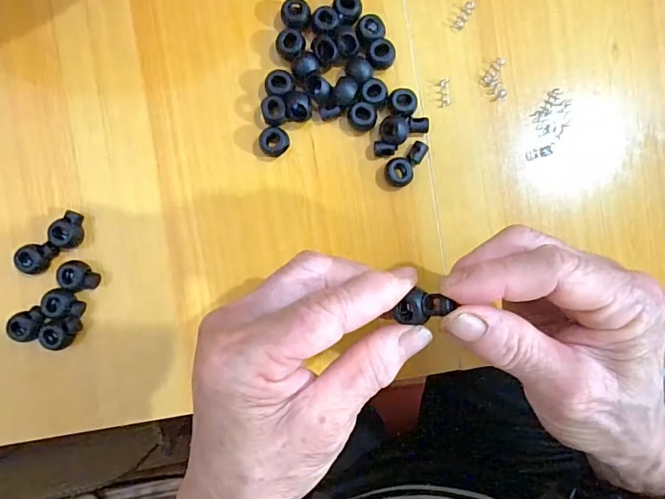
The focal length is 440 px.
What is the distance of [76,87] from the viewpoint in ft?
0.931

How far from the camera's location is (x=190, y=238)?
280 millimetres

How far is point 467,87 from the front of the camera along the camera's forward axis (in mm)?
274

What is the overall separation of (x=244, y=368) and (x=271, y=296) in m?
0.034

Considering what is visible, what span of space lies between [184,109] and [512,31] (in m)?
0.212

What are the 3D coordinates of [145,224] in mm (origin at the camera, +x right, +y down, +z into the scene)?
(-113, -15, 282)

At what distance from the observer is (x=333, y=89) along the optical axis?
0.263 metres

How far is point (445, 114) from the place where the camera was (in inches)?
10.82

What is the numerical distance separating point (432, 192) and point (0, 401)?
0.954 ft

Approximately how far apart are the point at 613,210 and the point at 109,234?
317 millimetres

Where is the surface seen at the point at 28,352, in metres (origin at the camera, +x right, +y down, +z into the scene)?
(-0.181, 0.062, 0.282)

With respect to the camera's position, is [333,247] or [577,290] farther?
[333,247]

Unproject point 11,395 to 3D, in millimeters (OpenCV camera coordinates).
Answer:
(-192, 88, 284)

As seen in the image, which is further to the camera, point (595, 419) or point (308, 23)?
point (308, 23)

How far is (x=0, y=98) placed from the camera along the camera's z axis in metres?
0.284

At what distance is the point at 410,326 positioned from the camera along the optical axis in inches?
7.20

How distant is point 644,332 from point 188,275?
239 millimetres

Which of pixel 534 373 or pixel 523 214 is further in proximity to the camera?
pixel 523 214

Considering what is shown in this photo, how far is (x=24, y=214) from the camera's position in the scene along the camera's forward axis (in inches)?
11.14

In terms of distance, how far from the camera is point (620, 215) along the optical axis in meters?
0.271

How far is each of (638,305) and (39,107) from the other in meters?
0.337
